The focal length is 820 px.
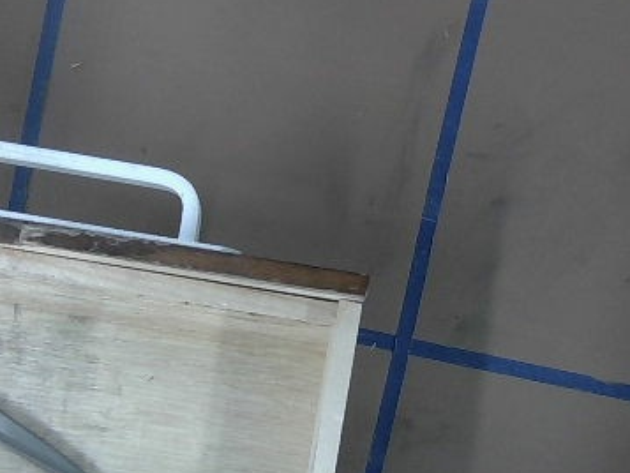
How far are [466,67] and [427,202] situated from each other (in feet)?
0.266

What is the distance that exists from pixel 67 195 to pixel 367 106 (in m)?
0.185

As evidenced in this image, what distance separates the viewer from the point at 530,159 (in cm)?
48.9

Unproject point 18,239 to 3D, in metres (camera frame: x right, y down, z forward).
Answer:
(-0.117, 0.001, 0.324)

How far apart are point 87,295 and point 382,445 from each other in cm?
20.6

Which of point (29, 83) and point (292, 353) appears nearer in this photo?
point (292, 353)

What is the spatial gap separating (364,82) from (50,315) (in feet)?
0.739

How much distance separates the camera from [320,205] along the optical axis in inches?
19.27

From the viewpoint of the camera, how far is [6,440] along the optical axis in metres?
0.371

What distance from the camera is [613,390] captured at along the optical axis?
49.0cm

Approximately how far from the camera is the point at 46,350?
383mm

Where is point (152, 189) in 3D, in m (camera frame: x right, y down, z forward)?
(-0.096, -0.027, 0.489)

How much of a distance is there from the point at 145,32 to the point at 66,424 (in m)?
0.236

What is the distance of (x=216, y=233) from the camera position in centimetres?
49.0

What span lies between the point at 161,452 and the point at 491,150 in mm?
258

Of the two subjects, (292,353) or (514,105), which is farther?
(514,105)

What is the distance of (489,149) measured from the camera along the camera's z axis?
489mm

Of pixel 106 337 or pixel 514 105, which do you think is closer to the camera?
pixel 106 337

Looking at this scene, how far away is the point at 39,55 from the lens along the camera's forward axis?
49.0cm

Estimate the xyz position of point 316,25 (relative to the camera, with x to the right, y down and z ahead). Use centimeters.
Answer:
(0.1, -12.2, 48.9)

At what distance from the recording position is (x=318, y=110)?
19.27 inches
